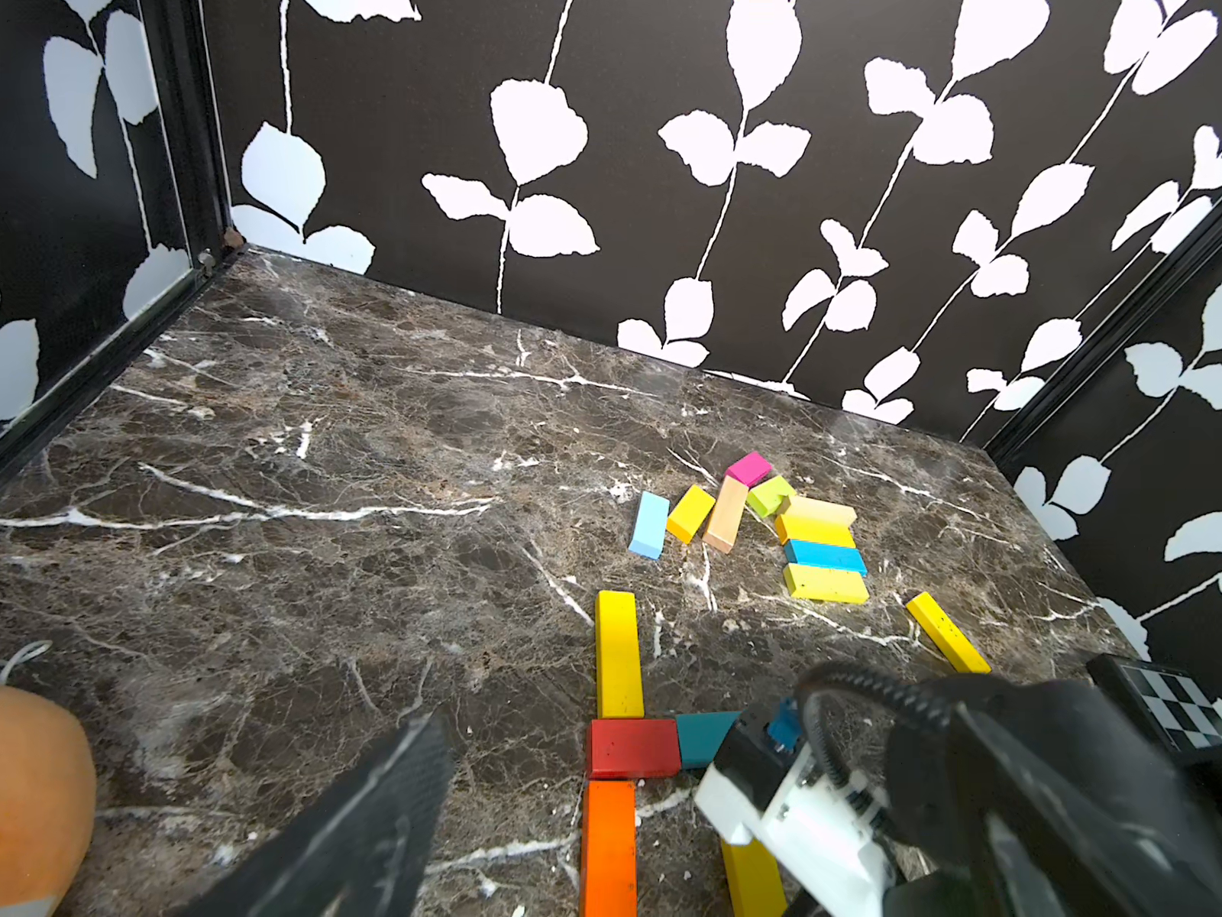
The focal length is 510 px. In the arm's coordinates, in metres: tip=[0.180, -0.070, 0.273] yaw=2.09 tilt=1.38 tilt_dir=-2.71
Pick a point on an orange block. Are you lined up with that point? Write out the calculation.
Orange block: pixel (609, 847)
Where the gripper would land if lowered vertically: below the image
Error right in the image ≈ 0.055 m
Error up in the image ≈ 0.050 m
Image right, in the arm's axes = (cos(yaw), sin(yaw)) = (cos(2.09), sin(2.09)) = (-0.496, 0.868)
Image up, in the arm's axes = (-sin(yaw), cos(yaw)) = (-0.868, -0.496)
Move = error right · image right + error up · image up = 0.055 · (-0.496, 0.868) + 0.050 · (-0.868, -0.496) = (-0.071, 0.023) m
New position = tip + move = (0.180, -0.070) + (-0.071, 0.023) = (0.109, -0.047) m
Length of the move = √((-0.071)² + 0.023²) = 0.075 m
Lined up (within 0.02 m)? 0.075 ≥ 0.02, so no
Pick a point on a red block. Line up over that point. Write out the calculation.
Red block: pixel (632, 749)
Where the gripper would land if lowered vertically: below the image
Error right in the image ≈ 0.064 m
Error up in the image ≈ 0.100 m
Image right, in the arm's axes = (cos(yaw), sin(yaw)) = (cos(2.09), sin(2.09)) = (-0.496, 0.868)
Image up, in the arm's axes = (-sin(yaw), cos(yaw)) = (-0.868, -0.496)
Move = error right · image right + error up · image up = 0.064 · (-0.496, 0.868) + 0.100 · (-0.868, -0.496) = (-0.119, 0.006) m
New position = tip + move = (0.180, -0.070) + (-0.119, 0.006) = (0.061, -0.064) m
Length of the move = √((-0.119)² + 0.006²) = 0.119 m
Lined up before the move (within 0.02 m)? 0.119 ≥ 0.02, so no
